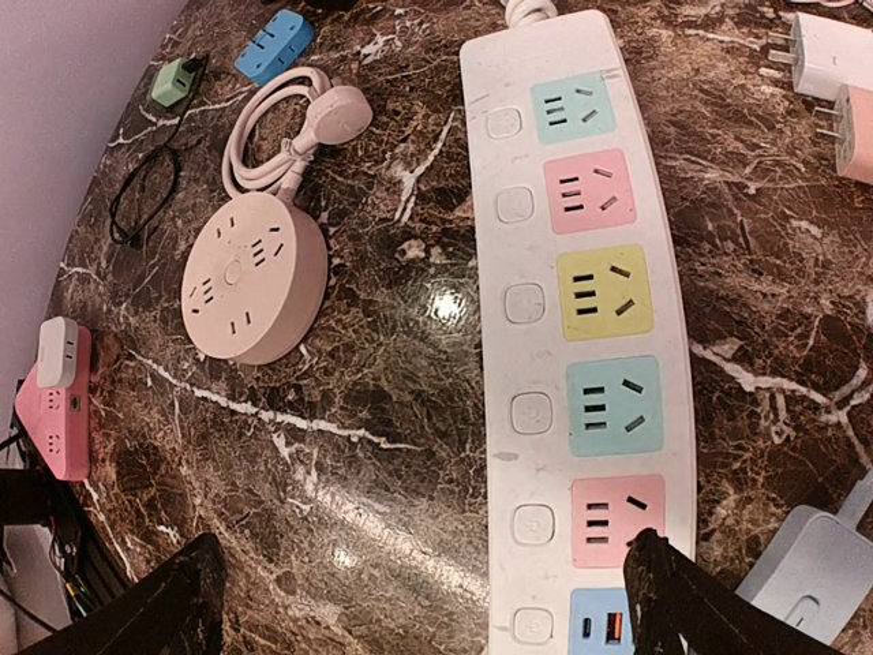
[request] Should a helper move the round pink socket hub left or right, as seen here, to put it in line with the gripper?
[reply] right
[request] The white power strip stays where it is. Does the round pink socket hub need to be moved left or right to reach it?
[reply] right
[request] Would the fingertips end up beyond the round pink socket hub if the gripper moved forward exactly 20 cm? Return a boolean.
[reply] true
